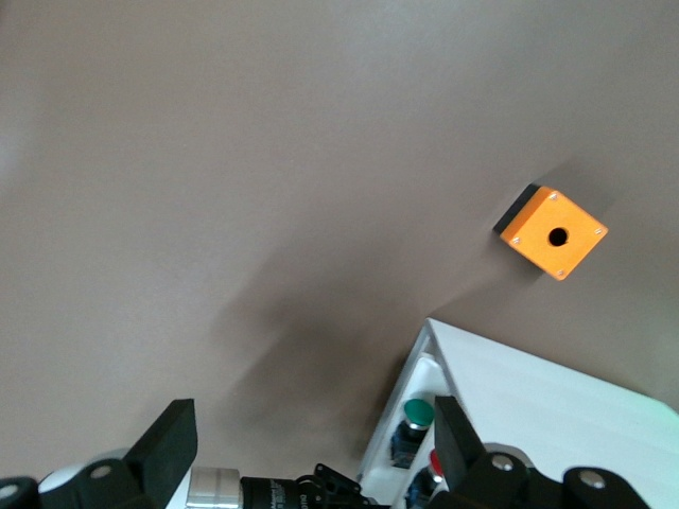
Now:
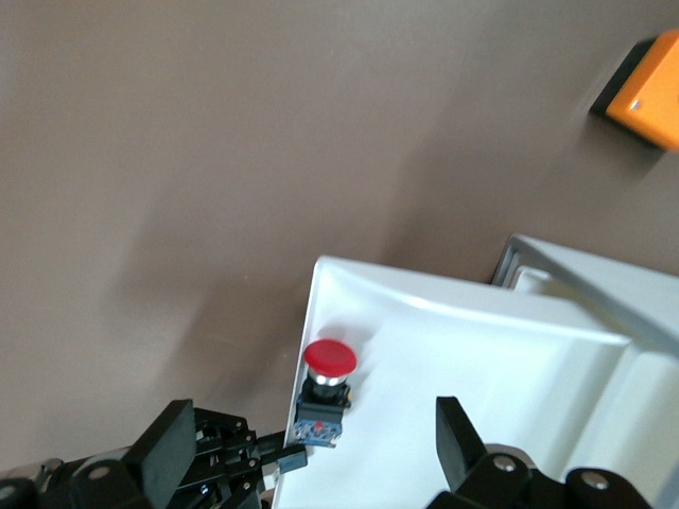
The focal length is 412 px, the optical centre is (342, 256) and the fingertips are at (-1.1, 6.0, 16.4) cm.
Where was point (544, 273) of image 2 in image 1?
[437, 364]
